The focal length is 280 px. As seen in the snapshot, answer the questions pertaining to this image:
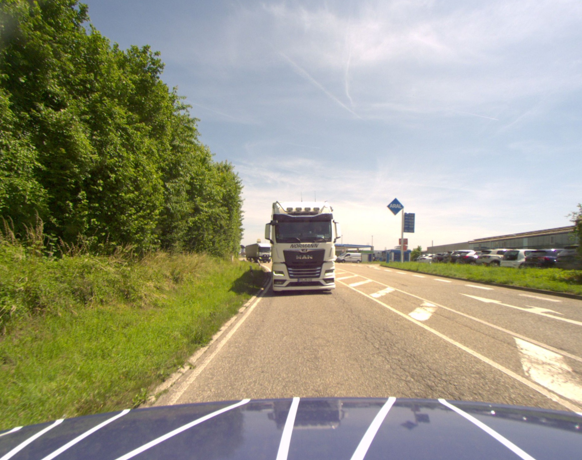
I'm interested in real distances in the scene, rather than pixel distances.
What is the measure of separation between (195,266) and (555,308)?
13101mm

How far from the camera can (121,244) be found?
872 cm

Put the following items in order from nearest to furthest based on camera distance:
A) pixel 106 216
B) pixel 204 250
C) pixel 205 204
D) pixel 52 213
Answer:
pixel 52 213 < pixel 106 216 < pixel 205 204 < pixel 204 250

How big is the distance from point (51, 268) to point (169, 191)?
543 cm

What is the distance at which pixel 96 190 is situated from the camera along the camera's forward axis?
7.49m

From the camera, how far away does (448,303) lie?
893 centimetres

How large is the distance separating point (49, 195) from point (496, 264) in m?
24.0

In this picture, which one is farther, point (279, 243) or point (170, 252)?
point (170, 252)

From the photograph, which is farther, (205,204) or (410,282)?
(205,204)

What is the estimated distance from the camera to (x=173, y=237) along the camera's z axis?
13.8 metres

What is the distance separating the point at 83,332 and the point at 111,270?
2.85 meters

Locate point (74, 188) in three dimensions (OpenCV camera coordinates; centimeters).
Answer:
(-534, -100, 726)

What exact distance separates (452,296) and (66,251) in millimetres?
12279

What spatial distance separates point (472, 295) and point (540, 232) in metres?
35.7

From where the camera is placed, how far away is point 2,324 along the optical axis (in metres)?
4.44

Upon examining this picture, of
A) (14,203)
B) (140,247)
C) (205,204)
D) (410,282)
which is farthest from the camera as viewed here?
(205,204)

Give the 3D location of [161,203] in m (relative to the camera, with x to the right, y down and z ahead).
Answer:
(-4.41, -0.87, 9.92)

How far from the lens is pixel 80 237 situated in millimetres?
7353

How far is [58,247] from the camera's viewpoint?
297 inches

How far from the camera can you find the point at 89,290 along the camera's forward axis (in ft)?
20.5

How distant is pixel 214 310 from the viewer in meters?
7.60

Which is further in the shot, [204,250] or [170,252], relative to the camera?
[204,250]

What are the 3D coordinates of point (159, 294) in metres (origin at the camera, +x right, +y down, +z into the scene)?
(-4.32, 2.14, 9.26)
